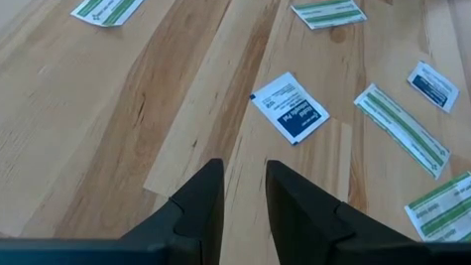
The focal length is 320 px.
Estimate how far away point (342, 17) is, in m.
0.34
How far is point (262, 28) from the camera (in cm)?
29.1
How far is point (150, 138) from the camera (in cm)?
20.4
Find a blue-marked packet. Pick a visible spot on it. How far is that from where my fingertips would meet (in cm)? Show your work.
Where the fingertips would meet: pixel (251, 177), depth ≈ 11.0 cm
Blue-marked packet: pixel (293, 111), depth ≈ 25.1 cm
Ahead = object depth − fingertip depth = 25.1 − 11.0 = 14.1 cm
Right of the fingertips ≈ 4.6 cm
Down from the fingertips ≈ -2.6 cm
Straight-line distance = √(ahead² + right² + down²) = √(14.1² + 4.6² + (-2.6)²) = 15.1 cm
